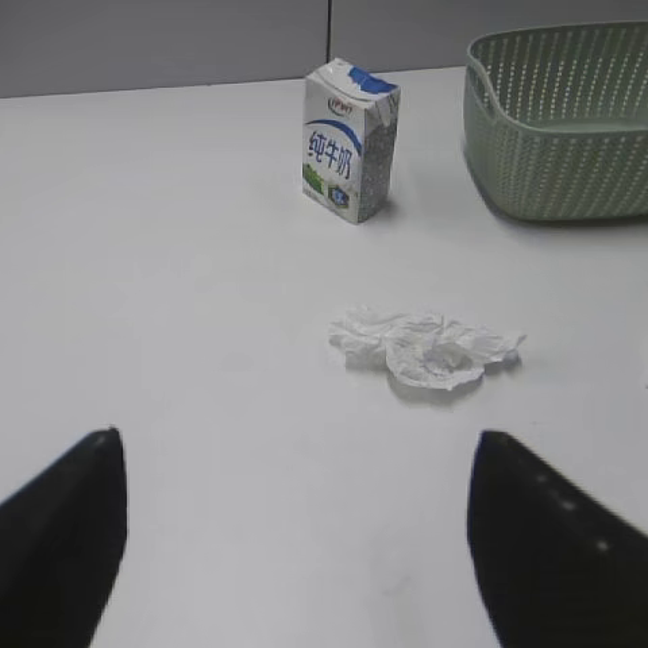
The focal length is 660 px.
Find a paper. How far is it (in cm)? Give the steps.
Pixel: (432, 351)
Edges: (329, 328), (484, 364)
Apparent size = sqrt((484 - 329)^2 + (364 - 328)^2) = 159 px
Real size: about 10.4 cm
Depth = focal length * real size / apparent size = 660 * 10.4 / 159 = 43.2 cm
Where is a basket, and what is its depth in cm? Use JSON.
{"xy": [587, 118], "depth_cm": 61.2}
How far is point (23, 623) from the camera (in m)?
0.078
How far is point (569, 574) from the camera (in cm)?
8.3
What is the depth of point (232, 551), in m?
0.355
